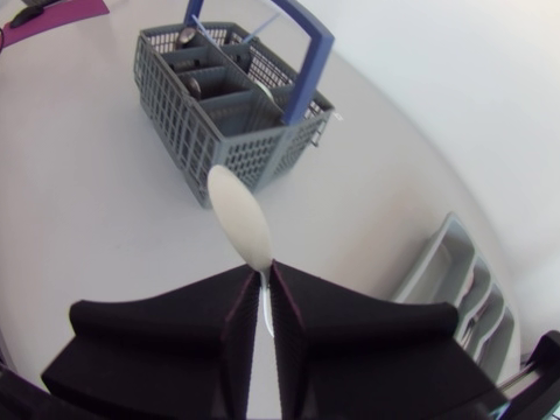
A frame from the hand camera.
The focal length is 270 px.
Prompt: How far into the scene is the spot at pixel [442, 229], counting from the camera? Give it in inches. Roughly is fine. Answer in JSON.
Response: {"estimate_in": 14}

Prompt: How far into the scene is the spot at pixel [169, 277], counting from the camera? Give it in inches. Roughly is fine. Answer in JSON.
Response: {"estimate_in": 10}

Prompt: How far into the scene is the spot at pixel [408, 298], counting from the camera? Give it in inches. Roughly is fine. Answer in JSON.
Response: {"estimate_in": 13}

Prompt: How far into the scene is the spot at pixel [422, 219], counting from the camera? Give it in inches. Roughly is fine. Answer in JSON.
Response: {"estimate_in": 17}

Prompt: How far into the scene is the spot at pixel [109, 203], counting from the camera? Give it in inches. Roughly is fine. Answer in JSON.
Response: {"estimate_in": 10}

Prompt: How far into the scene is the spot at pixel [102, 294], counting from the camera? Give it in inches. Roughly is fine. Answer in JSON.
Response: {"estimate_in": 8}

